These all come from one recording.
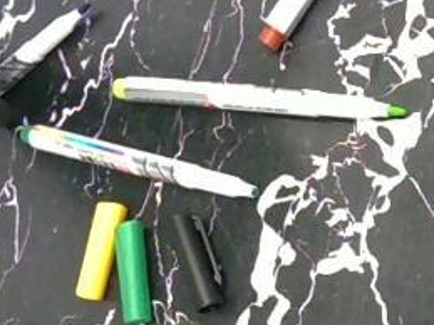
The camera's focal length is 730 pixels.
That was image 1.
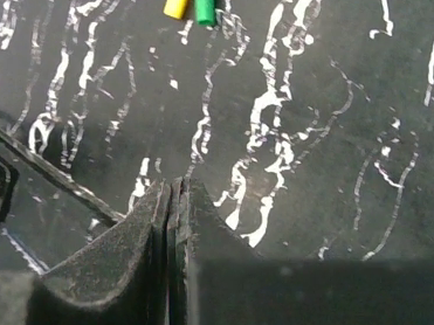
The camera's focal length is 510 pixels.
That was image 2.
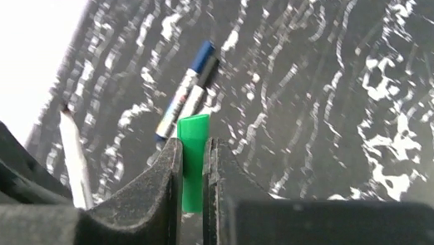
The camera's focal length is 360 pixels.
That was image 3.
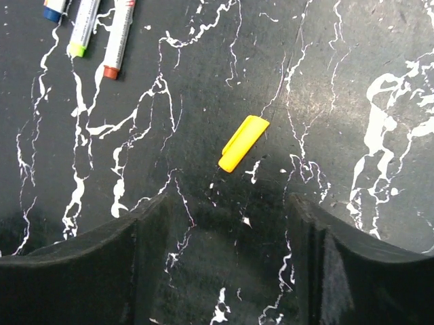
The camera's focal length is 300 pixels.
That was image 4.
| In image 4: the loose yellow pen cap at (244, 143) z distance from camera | 7.5 in. |
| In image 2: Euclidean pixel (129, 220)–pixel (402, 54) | 7.0 in. |
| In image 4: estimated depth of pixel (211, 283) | 8.3 in. |
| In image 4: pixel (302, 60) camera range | 7.3 in. |
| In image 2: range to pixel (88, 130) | 14.9 in. |
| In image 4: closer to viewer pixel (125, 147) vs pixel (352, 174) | Pixel (352, 174). |
